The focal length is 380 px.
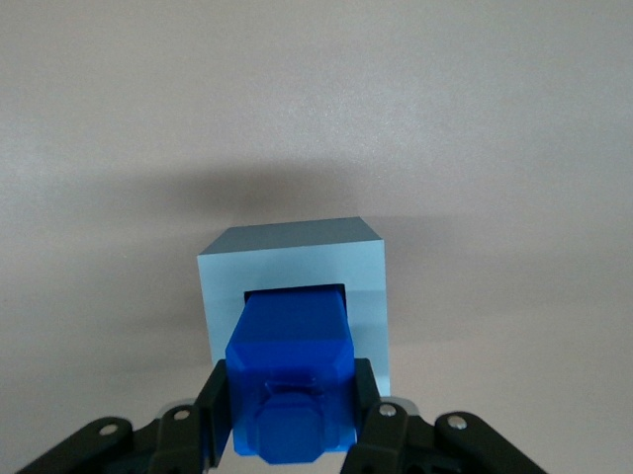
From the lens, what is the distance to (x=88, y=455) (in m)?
0.091

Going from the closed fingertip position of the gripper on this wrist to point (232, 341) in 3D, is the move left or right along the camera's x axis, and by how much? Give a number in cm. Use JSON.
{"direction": "left", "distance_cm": 2.3}

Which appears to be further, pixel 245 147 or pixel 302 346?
pixel 245 147

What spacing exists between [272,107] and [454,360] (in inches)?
8.97

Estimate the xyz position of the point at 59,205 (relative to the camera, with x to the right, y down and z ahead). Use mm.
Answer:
(-175, -21, 253)

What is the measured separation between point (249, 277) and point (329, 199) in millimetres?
93

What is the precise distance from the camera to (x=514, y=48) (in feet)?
0.813

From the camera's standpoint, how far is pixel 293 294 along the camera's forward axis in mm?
191

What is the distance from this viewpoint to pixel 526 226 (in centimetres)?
27.2

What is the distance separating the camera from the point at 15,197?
251 millimetres

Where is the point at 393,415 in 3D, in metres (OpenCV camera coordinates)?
(0.020, 0.048, 0.103)

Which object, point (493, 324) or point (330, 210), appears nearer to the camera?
point (330, 210)

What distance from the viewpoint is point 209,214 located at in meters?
0.260

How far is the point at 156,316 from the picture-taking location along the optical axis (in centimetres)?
27.2

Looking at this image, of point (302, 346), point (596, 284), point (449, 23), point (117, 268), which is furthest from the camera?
point (596, 284)

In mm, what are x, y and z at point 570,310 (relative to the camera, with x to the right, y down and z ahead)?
(189, 56, 286)

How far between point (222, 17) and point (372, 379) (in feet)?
0.751

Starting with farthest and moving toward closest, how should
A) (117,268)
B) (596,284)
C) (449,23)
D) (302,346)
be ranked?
(596,284)
(117,268)
(449,23)
(302,346)

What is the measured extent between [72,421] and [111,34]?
10.88 inches

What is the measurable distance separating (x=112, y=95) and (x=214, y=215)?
0.325 ft

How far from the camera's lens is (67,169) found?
9.80 inches

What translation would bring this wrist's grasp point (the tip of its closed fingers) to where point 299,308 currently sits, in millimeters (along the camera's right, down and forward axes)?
(0, -21, 17)

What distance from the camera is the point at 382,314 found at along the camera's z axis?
0.656 feet

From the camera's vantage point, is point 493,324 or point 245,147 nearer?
point 245,147

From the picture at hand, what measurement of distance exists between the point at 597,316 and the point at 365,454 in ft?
0.954

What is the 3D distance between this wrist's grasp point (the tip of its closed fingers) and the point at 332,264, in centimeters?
5.7

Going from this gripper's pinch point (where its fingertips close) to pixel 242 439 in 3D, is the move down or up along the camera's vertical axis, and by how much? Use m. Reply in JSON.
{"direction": "down", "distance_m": 0.019}
